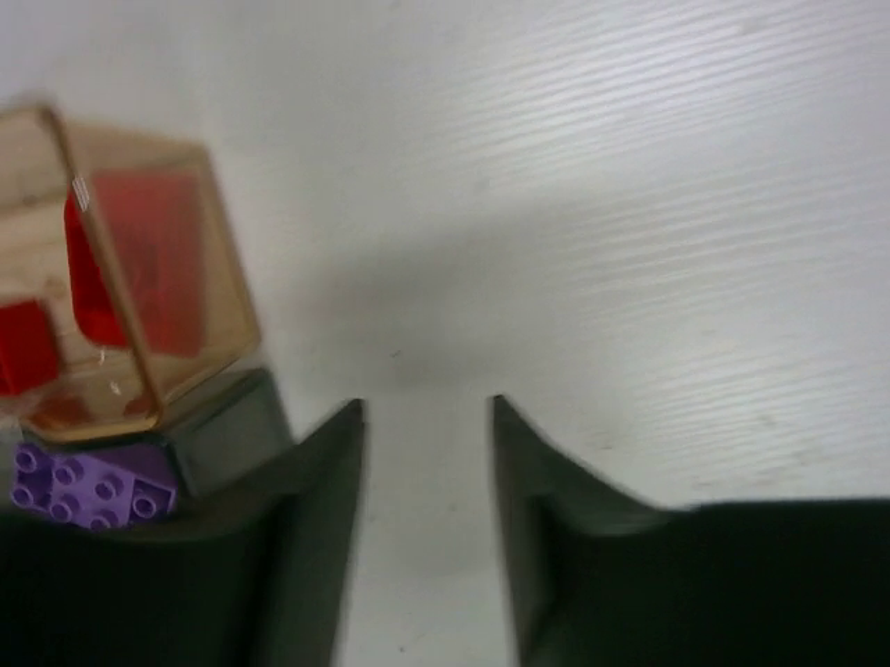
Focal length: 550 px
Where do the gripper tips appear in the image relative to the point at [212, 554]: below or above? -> above
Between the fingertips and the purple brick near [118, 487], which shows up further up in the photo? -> the fingertips
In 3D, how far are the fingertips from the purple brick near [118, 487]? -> 12.9 cm
